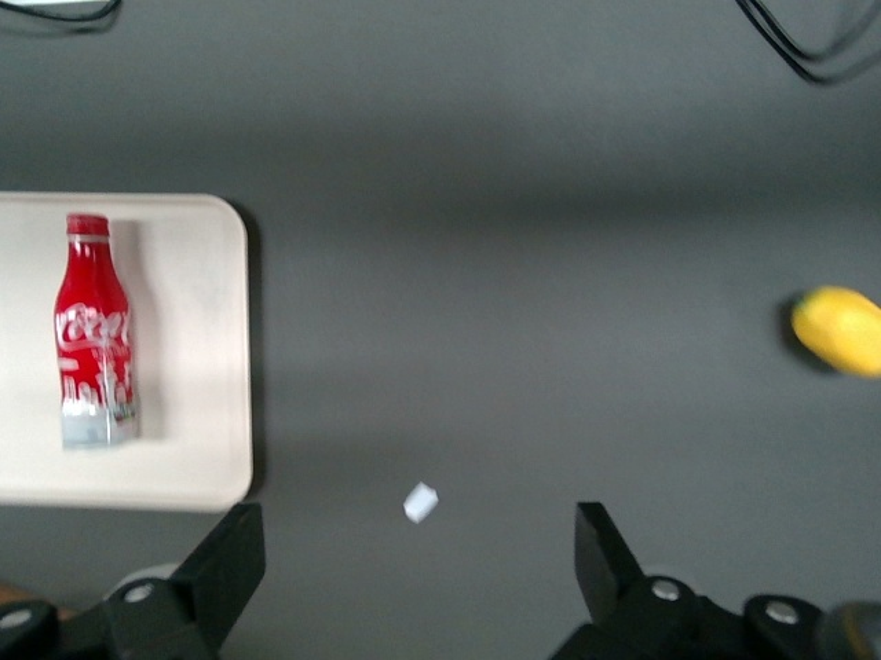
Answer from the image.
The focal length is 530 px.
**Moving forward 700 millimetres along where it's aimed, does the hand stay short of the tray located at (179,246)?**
no

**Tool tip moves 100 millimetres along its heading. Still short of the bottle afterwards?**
yes

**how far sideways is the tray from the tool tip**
left by 219 millimetres

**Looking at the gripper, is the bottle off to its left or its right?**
left

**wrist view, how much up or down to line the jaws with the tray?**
up by 86 millimetres

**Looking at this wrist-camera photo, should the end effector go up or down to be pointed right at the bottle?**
up

